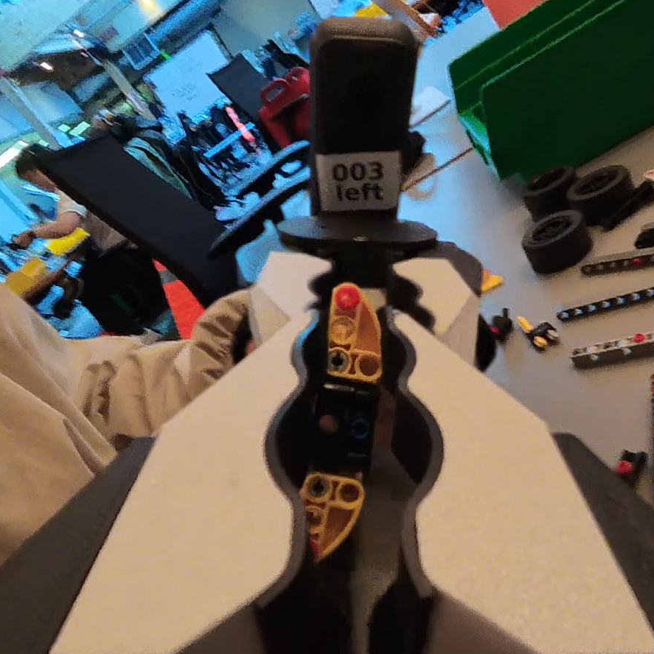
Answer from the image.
What's the distance from my viewpoint to pixel (138, 315)? Use centimeters. Answer in JSON. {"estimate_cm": 372.3}
Is pixel (150, 304) or pixel (519, 205) the nearer one? Answer in JSON. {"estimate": "pixel (519, 205)"}
Relative to the camera, is pixel (40, 406) farther off than pixel (484, 154)? Answer in JSON. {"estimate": false}
Depth of pixel (293, 647) from the viewer? Use centimeters. Answer in JSON. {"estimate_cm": 7.2}
distance from pixel (138, 315) to pixel (293, 647)? Use centimeters. Answer in JSON. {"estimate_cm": 382.0}
Tell me the distance between pixel (40, 406) and pixel (519, 205). Use centimeters. Answer in JSON. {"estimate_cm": 40.8}
